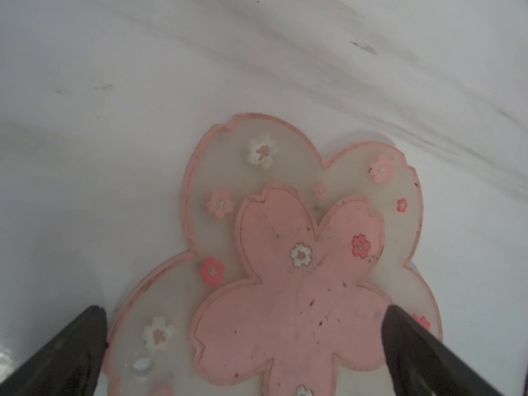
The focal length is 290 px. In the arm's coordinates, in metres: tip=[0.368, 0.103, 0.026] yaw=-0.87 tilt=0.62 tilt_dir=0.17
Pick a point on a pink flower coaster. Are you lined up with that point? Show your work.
Pink flower coaster: pixel (244, 335)
Spot straight below the gripper: (224, 302)
Error right in the picture: about 0.008 m
Error up in the picture: about -0.013 m
Picture right, in the arm's axes = (cos(yaw), sin(yaw)) = (cos(-0.87), sin(-0.87)) = (0.645, -0.764)
Picture up, in the arm's axes = (-sin(yaw), cos(yaw)) = (0.764, 0.645)
Move = error right * picture right + error up * picture up = 0.008 * (0.645, -0.764) + (-0.013) * (0.764, 0.645) = (-0.005, -0.014) m
Goal = tip + move = (0.368, 0.103) + (-0.005, -0.014) = (0.363, 0.089) m
Length of the move = sqrt((-0.005)^2 + (-0.014)^2) = 0.015 m
Lined up (within 0.02 m)? 0.015 < 0.02, so yes
